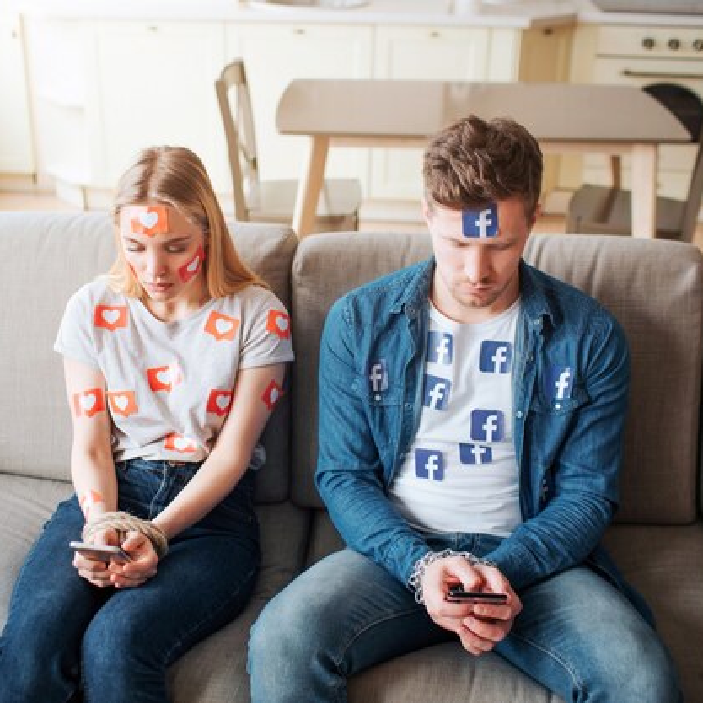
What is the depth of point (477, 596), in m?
1.405
